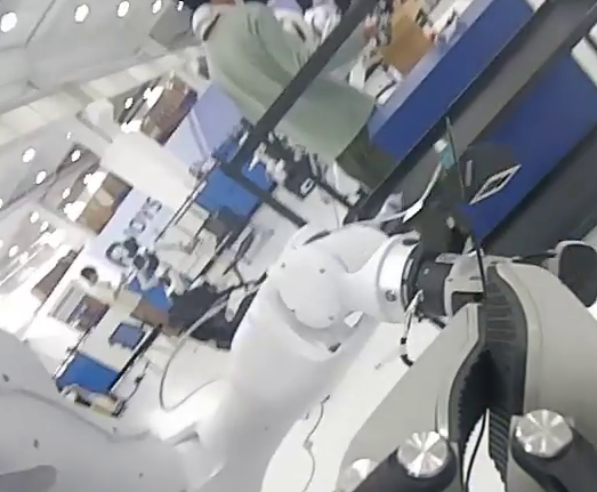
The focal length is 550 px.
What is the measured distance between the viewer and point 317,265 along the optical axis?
1.659ft

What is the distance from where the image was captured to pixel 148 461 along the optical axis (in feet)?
1.772

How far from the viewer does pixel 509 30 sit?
156.2cm

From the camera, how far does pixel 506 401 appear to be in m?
0.103

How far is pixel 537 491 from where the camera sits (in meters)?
0.077

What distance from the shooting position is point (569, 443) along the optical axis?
7.8 centimetres

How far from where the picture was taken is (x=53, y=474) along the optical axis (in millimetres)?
472

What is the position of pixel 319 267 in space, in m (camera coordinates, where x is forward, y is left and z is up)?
(0.505, -0.023, -0.017)

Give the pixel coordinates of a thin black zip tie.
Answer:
(454, 161)

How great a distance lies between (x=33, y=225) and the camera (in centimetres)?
619.7

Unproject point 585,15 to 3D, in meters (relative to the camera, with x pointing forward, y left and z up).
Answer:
(1.021, -0.572, 0.481)
